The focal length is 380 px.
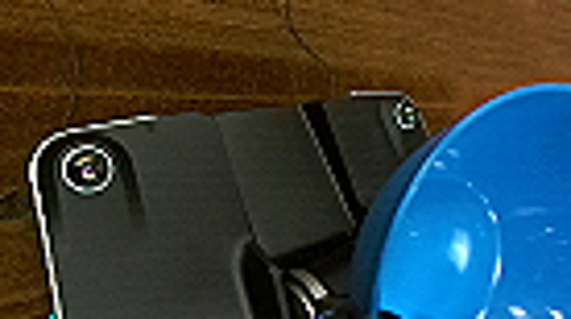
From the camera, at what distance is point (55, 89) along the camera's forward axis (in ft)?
2.333

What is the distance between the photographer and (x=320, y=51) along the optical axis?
3.316 ft

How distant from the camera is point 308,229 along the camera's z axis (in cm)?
57.1

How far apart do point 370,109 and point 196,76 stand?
0.399 meters

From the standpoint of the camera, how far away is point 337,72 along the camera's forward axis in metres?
1.021

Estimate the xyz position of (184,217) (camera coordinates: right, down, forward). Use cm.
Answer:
(-12.8, 7.3, 47.9)

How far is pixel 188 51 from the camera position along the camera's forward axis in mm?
844

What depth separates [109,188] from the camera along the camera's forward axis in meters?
0.455

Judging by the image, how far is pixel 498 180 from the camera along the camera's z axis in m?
0.188

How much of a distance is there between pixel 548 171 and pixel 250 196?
16.61 inches

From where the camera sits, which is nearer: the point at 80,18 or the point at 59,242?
the point at 59,242

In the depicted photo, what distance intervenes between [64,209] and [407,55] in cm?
102.6

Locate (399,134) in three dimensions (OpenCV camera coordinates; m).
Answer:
(0.212, -0.046, 0.690)

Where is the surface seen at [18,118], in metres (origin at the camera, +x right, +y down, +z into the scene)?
(-0.470, -0.073, 0.675)

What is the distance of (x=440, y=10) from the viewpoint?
49.63 inches

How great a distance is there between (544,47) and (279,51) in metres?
1.231

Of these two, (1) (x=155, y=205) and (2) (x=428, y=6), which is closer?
(1) (x=155, y=205)

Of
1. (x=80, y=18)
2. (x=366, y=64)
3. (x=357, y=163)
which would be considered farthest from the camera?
(x=366, y=64)

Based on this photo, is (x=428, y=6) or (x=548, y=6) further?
(x=548, y=6)

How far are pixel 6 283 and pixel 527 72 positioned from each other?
5.562 feet

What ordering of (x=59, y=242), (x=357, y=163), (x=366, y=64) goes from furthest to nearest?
(x=366, y=64), (x=357, y=163), (x=59, y=242)

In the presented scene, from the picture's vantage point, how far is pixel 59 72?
0.719 metres

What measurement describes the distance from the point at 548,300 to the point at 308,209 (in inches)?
16.28
